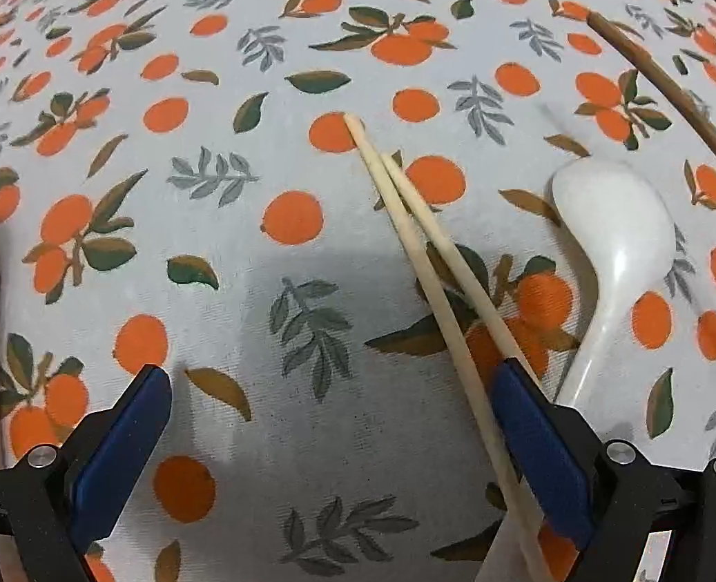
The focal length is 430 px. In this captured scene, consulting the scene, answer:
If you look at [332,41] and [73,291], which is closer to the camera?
[73,291]

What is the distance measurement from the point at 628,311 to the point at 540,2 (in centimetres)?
18.6

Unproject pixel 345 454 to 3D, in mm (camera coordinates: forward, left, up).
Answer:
(116, 3, -47)

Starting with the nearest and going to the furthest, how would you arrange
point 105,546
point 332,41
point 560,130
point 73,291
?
point 105,546
point 73,291
point 560,130
point 332,41

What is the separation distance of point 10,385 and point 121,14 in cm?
23.1

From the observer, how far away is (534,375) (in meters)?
0.121

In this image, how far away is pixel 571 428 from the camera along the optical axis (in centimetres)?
8.2

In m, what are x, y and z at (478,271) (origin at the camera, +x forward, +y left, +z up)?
(0.134, -0.039, 0.006)

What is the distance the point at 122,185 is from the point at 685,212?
0.778ft

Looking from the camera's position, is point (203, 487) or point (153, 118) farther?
point (153, 118)

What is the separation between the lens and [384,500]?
0.364 feet

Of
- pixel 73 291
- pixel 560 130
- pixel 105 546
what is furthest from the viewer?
pixel 560 130

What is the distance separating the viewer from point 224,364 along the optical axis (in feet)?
0.410

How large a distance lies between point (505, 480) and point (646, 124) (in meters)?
0.168

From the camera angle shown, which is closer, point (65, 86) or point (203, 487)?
point (203, 487)

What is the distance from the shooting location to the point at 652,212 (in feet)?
0.388

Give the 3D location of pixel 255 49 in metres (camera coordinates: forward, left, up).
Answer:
(0.175, 0.048, 0.115)

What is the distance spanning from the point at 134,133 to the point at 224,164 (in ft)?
0.171

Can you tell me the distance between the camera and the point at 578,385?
11.8 cm

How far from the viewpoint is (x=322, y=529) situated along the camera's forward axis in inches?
4.26

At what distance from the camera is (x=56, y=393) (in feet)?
0.395

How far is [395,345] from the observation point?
0.126 meters

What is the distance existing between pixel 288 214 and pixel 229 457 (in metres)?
0.082
